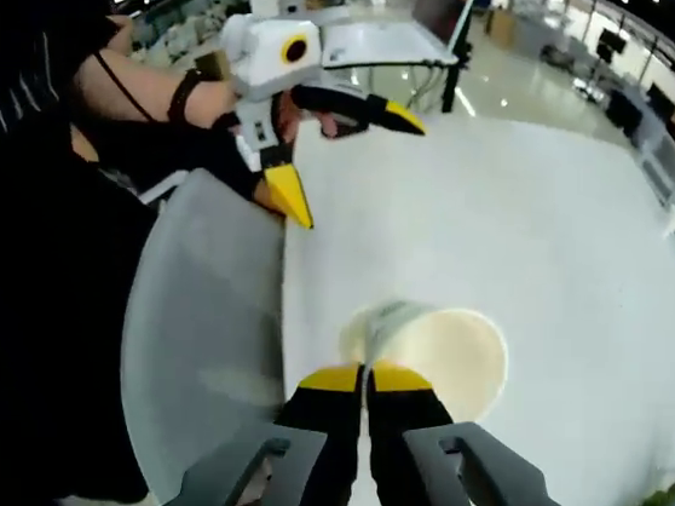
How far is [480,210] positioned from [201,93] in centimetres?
42.6

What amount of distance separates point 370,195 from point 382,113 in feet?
0.622

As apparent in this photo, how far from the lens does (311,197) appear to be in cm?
41.4

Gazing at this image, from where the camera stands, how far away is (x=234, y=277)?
297mm

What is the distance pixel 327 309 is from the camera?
32.5cm

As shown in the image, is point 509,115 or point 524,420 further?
point 509,115

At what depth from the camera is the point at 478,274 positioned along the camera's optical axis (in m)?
0.320

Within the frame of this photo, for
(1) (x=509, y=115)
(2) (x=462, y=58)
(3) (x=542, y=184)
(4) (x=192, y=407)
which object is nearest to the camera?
(4) (x=192, y=407)

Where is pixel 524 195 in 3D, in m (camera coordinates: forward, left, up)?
(0.374, -0.341, 0.107)

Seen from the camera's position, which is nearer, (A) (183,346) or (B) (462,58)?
(A) (183,346)

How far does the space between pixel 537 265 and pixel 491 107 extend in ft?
8.060

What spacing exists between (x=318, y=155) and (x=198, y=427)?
1.535ft

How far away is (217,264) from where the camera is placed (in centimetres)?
27.6

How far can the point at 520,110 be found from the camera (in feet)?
6.125

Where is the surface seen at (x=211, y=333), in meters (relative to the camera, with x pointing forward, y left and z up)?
(0.253, 0.143, -0.089)

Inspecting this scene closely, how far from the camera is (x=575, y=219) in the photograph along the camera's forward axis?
337 millimetres

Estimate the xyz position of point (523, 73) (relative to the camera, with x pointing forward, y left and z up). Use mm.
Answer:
(2323, -2641, 2681)

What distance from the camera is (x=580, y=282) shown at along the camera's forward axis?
0.284 meters

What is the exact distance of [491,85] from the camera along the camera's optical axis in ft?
6.957

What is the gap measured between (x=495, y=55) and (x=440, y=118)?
416.6 centimetres

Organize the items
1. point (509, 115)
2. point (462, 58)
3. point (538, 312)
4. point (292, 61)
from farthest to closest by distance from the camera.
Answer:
point (509, 115) > point (462, 58) > point (538, 312) > point (292, 61)

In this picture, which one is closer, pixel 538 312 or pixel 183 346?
pixel 183 346

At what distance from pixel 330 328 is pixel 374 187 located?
0.236m
